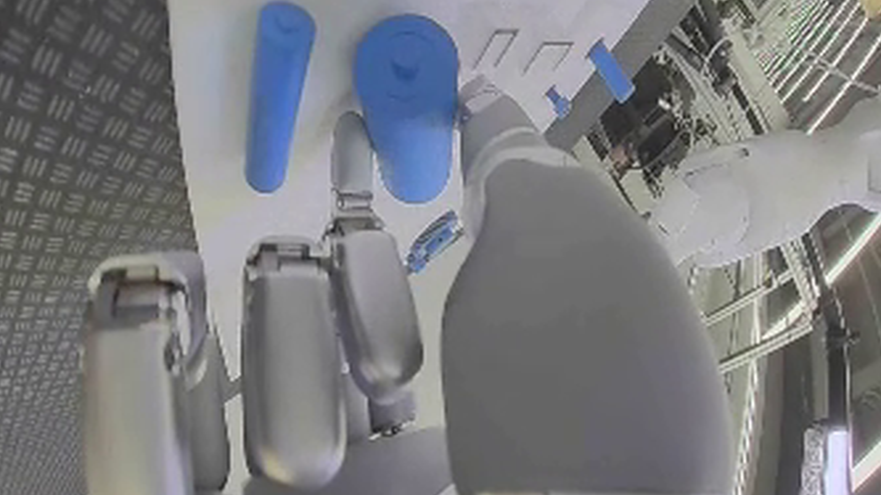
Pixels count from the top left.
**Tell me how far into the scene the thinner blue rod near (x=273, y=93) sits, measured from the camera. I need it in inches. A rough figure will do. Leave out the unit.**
3

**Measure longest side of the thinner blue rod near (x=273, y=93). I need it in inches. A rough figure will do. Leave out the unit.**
2

